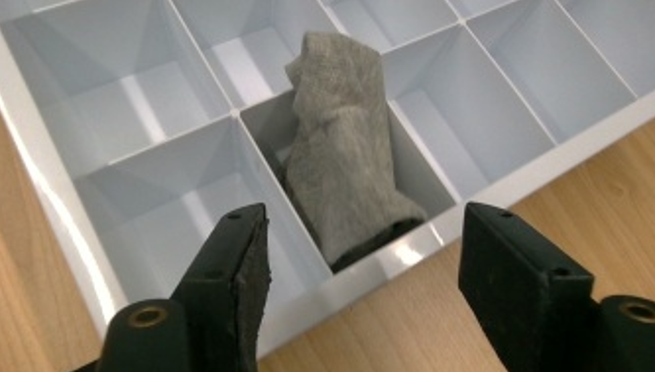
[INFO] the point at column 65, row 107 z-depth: 0.19 m
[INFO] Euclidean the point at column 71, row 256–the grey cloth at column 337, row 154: 0.09 m
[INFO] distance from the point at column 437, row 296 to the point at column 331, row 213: 0.09 m
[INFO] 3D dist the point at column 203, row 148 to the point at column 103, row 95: 0.08 m
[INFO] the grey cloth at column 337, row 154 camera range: 0.16 m
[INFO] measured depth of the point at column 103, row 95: 0.22 m
